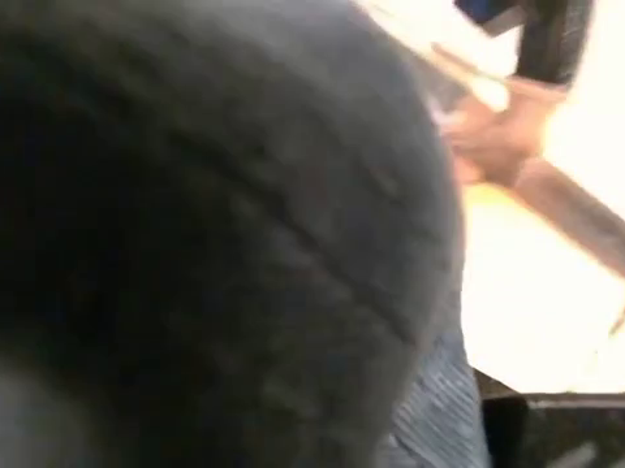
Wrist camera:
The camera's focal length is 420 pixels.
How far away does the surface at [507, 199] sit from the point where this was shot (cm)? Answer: 20.3 cm
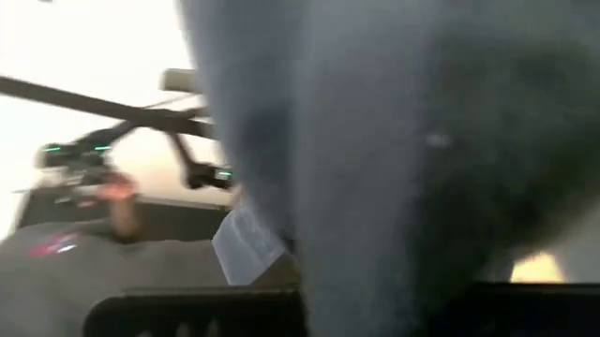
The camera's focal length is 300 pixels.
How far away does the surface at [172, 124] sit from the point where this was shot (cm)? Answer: 81.2 cm
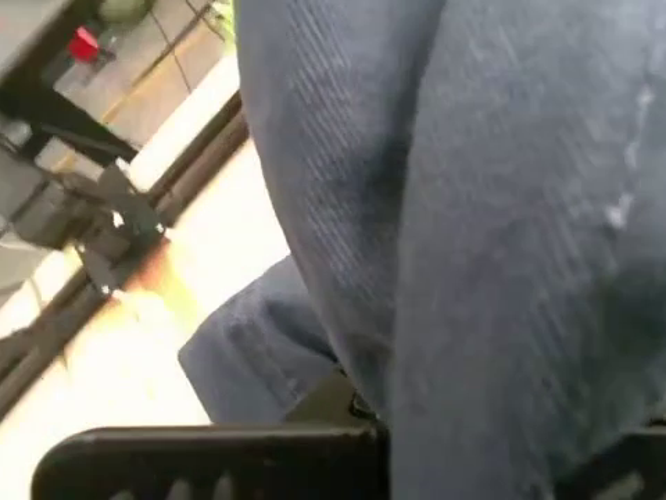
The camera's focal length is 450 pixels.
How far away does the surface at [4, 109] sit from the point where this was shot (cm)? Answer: 84.4 cm
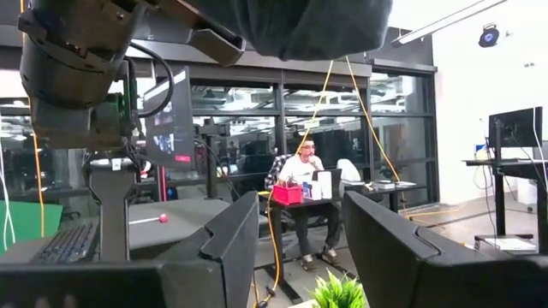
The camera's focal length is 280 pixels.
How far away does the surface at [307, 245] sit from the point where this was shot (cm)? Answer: 298.3 cm
